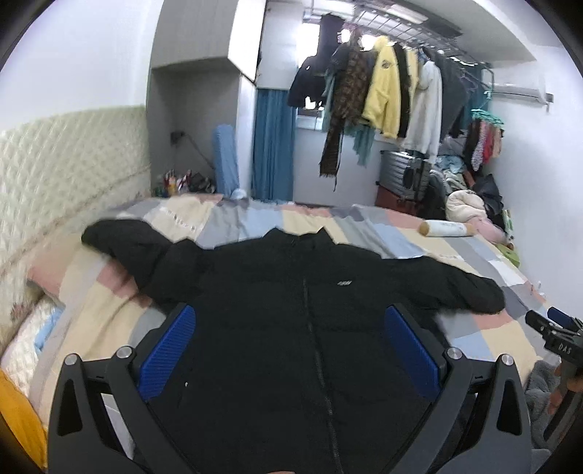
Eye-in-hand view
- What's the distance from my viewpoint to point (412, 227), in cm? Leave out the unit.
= 93.0
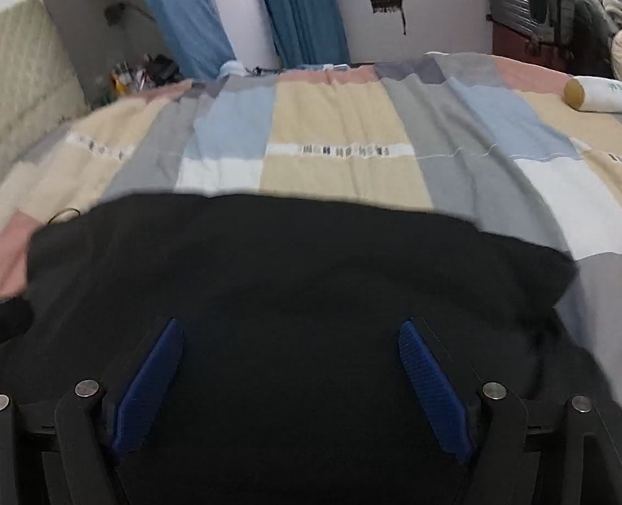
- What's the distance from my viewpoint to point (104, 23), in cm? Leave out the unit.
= 90.2
